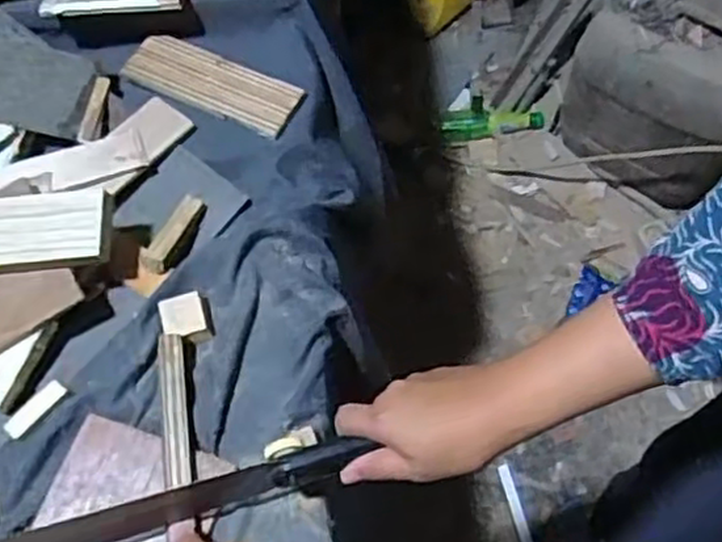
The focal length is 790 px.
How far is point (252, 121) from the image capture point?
66.6cm

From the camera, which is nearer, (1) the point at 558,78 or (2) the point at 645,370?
(2) the point at 645,370

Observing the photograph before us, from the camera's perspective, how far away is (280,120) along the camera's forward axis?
0.66 meters

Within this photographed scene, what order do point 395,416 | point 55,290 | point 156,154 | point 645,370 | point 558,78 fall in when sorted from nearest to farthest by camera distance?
point 645,370, point 395,416, point 55,290, point 156,154, point 558,78

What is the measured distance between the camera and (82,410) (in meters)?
0.57

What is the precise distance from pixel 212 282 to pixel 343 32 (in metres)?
0.99

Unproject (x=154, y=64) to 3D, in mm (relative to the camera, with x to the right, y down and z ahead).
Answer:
(-179, -179, 688)

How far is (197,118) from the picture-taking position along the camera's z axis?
673mm

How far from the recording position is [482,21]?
1619 millimetres

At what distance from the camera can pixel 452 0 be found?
157.5cm

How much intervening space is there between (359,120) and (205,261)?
220 mm

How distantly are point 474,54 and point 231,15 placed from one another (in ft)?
3.32

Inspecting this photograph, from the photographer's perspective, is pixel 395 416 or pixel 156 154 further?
pixel 156 154

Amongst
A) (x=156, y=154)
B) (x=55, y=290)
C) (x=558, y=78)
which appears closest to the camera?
(x=55, y=290)

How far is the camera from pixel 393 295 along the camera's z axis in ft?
4.57

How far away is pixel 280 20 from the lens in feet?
2.26

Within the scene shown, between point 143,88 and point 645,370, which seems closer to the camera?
point 645,370

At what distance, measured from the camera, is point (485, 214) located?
144.3 cm

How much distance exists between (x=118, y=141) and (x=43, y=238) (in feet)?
0.37

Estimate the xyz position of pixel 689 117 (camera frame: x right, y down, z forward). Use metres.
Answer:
(0.507, -0.236, 1.165)

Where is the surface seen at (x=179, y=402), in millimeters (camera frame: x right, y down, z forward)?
(-126, 91, 571)

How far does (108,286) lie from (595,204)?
1.01 meters

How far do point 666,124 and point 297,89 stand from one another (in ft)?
2.44
